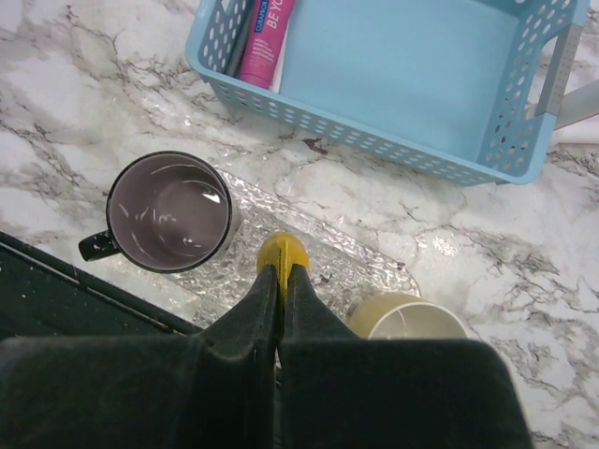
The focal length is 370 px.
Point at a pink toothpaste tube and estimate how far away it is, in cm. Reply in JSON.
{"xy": [271, 14], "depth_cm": 32.9}
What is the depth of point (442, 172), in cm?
34.0
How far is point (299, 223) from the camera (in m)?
0.360
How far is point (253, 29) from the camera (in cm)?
32.9
